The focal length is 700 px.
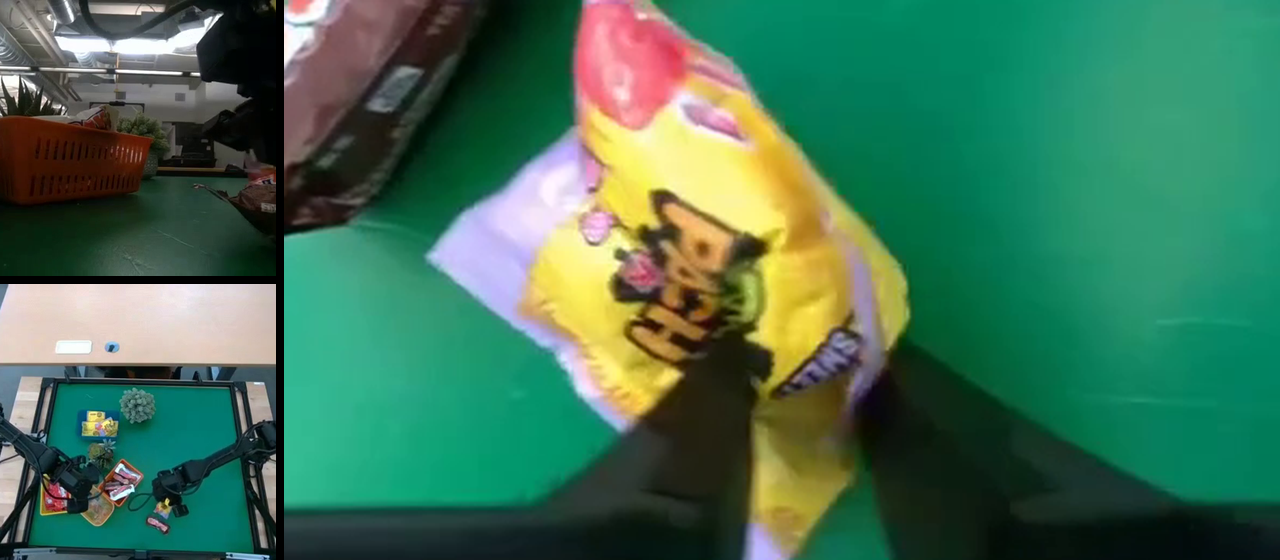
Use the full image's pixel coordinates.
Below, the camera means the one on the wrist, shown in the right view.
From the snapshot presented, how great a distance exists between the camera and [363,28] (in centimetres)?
9.7

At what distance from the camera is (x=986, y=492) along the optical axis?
0.212 ft

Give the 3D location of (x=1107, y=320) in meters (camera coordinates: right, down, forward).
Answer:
(0.048, 0.006, 0.107)

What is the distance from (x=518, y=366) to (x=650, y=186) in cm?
5.8

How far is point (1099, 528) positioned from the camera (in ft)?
0.17

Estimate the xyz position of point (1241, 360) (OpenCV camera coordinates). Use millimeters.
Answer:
(65, 11, 105)

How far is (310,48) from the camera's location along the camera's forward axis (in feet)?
0.32

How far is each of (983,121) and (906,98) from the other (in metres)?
0.01

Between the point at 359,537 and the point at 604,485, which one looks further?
the point at 604,485

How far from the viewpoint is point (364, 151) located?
0.357 feet

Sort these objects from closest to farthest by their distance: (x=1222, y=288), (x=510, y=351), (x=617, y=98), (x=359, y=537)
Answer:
(x=359, y=537) → (x=617, y=98) → (x=1222, y=288) → (x=510, y=351)

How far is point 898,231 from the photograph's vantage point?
4.41 inches

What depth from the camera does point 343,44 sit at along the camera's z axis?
3.82 inches

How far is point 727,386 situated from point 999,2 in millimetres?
71

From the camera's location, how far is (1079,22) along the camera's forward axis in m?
0.11

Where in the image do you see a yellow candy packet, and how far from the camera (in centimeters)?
(691, 234), 8.3 centimeters

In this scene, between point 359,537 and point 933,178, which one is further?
point 933,178

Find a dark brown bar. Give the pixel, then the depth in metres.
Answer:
(366, 28), 0.097 metres

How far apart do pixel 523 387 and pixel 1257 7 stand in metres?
0.13
